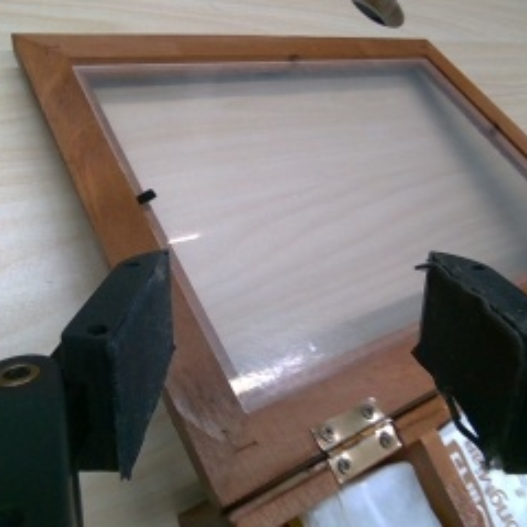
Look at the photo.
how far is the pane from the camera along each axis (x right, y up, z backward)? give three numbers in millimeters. (35, 49, -251)
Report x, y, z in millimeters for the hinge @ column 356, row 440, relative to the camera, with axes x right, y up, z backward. (27, -49, -133)
